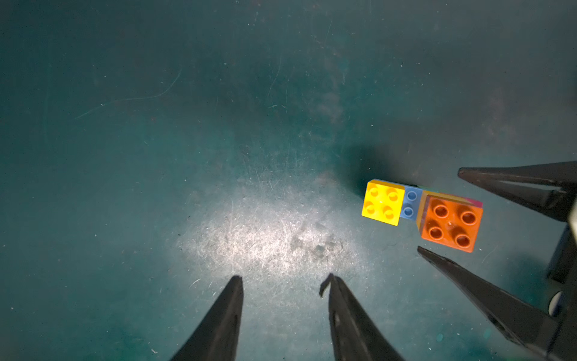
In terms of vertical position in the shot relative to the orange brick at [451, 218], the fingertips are further down.
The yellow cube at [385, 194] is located 0.133 m from the end effector's fingertips.
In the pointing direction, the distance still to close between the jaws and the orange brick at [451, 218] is 0.060 m.
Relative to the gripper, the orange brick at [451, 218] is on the right.
